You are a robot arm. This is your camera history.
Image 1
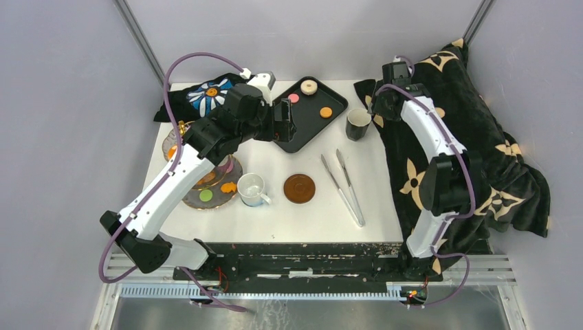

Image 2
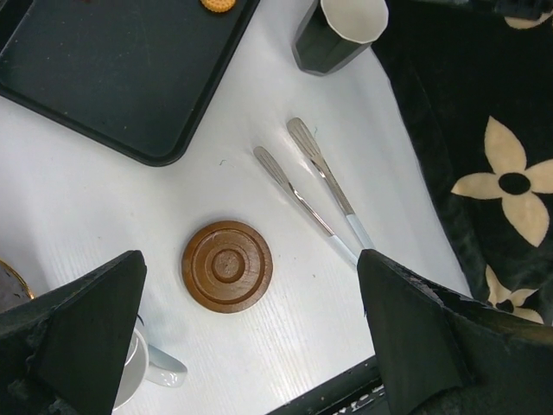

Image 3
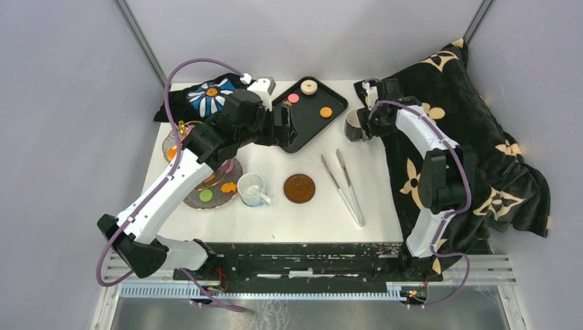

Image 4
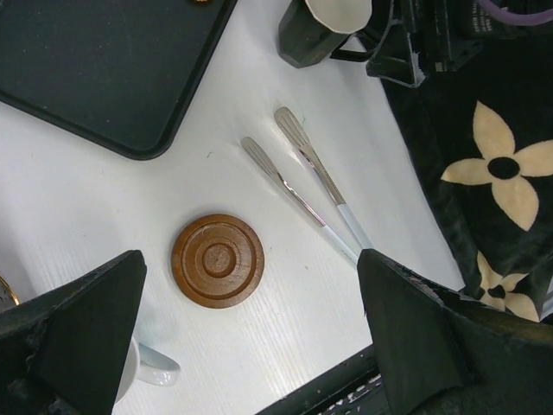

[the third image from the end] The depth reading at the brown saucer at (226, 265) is 0.443 m.
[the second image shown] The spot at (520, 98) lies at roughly 0.444 m from the camera.
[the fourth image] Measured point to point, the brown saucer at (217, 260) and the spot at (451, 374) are 0.368 m apart.
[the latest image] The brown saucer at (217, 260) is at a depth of 0.433 m.
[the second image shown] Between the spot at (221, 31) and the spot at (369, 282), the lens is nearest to the spot at (369, 282).
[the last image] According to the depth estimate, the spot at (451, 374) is 0.081 m from the camera.
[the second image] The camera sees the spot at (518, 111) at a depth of 0.449 m.
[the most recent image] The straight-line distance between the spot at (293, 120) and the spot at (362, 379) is 0.351 m.
